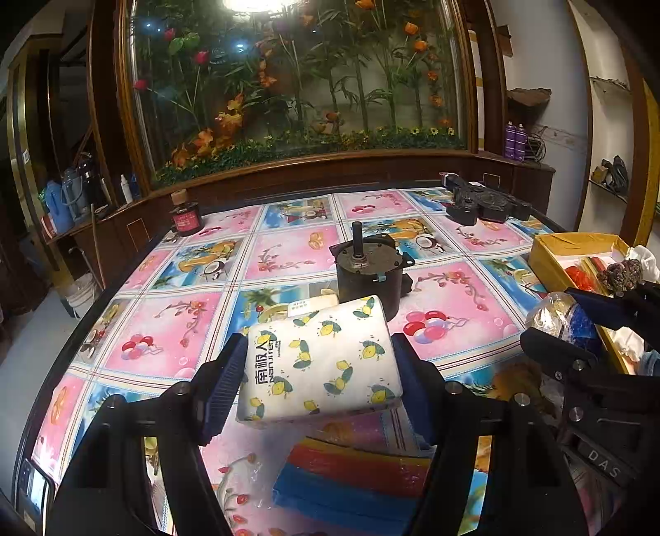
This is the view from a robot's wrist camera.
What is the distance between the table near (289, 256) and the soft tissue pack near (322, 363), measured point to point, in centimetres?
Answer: 24.9 centimetres
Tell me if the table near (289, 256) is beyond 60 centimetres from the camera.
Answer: no
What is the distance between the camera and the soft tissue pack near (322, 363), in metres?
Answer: 0.098 metres
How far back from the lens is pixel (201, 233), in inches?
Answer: 17.9 inches
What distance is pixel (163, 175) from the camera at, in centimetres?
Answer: 111.7 centimetres
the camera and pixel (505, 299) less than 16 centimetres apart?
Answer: no
